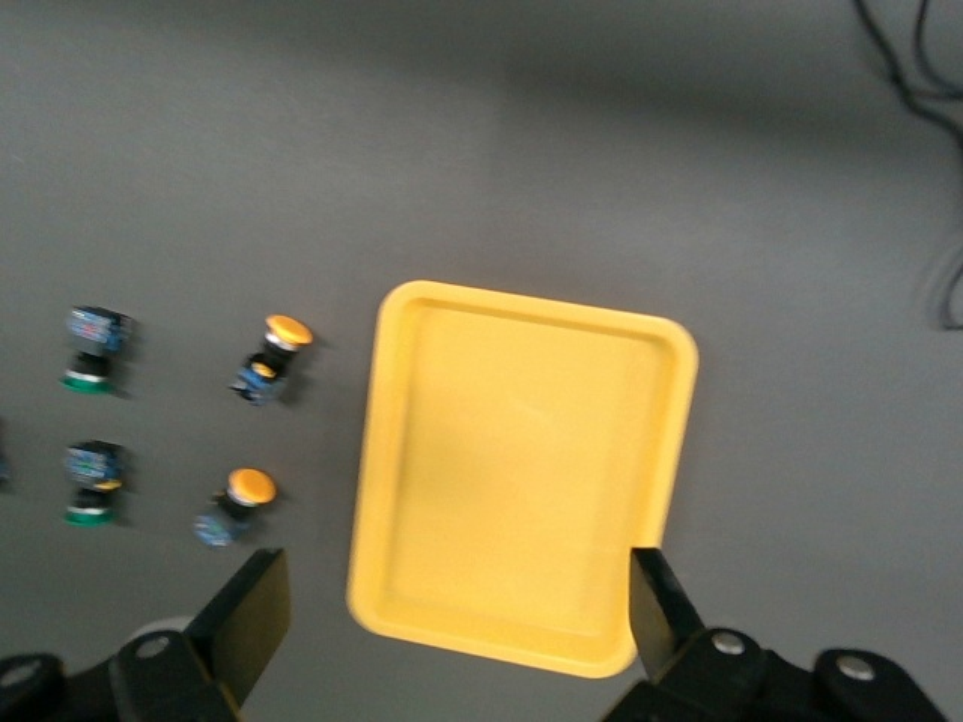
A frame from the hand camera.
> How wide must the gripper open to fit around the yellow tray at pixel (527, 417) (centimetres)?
27.0 centimetres
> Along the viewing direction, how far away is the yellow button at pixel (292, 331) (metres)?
0.518 metres
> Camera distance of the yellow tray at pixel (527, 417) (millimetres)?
526 millimetres
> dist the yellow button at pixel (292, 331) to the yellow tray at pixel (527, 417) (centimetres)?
22.3 centimetres
